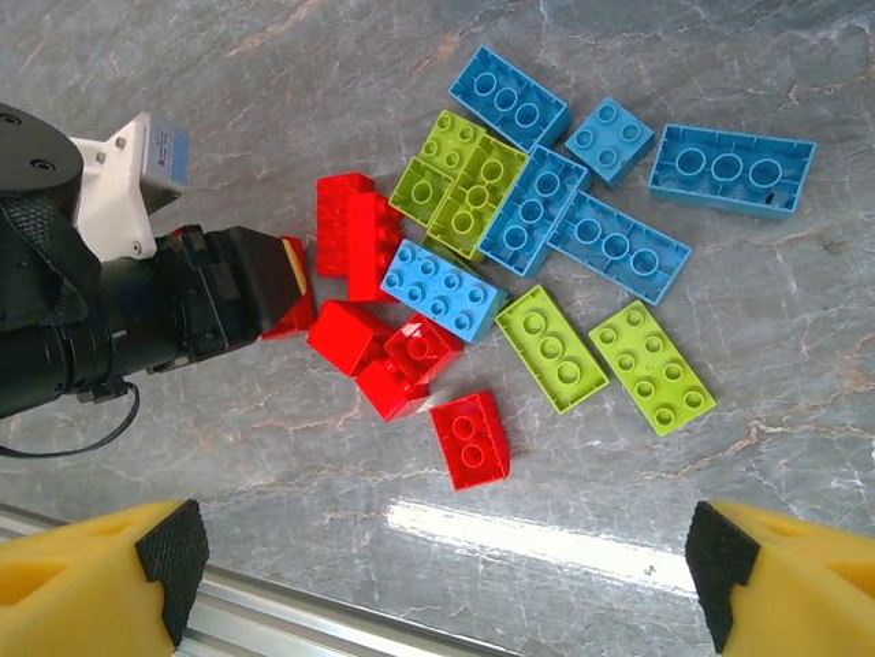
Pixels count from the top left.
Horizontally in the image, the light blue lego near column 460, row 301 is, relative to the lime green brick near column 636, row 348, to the left.
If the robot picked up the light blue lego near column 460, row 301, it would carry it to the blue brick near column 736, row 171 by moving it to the right in the frame.
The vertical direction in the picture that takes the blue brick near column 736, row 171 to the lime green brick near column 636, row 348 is down.
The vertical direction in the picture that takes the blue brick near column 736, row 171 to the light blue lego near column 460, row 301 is down.
